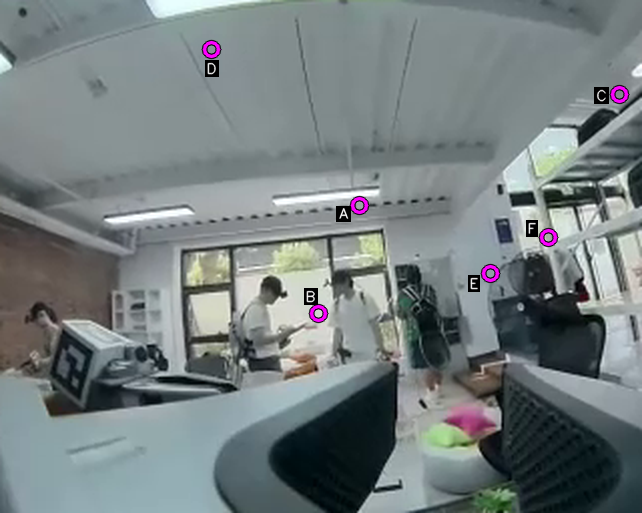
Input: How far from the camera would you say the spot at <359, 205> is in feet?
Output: Approximately 15.8ft.
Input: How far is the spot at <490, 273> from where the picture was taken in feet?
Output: It's roughly 14.3ft from the lens.
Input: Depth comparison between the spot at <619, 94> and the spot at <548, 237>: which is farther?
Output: The spot at <619, 94> lies farther out.
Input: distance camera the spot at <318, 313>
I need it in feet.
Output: It's 16.1ft away.
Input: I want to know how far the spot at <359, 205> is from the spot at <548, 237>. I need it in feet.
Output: Roughly 11.5ft.
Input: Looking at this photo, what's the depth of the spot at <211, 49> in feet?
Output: Approximately 5.8ft.
